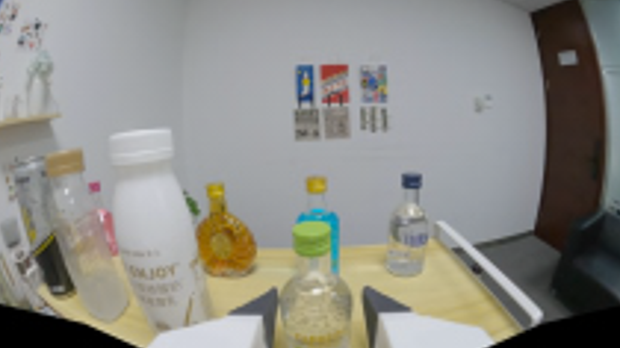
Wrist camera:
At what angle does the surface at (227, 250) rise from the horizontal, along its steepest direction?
89°
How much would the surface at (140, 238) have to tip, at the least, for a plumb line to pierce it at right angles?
83°
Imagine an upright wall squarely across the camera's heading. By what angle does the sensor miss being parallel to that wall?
10°
